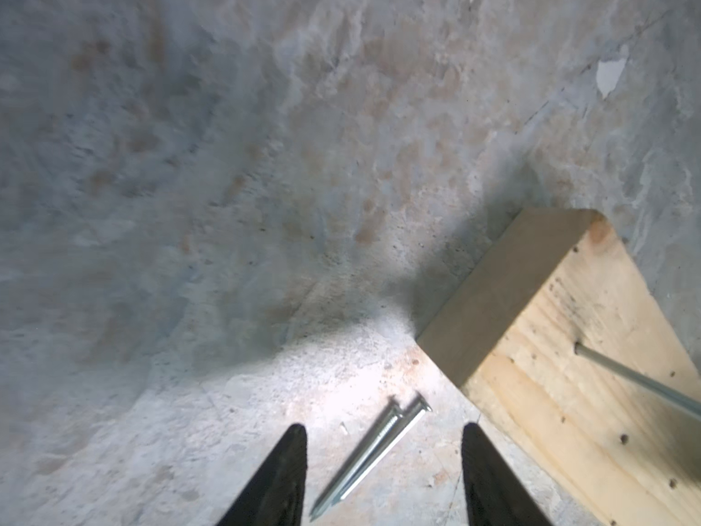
Is the gap between the fingertips and the wooden board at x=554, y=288 smaller than 20 cm? (Y/N) Y
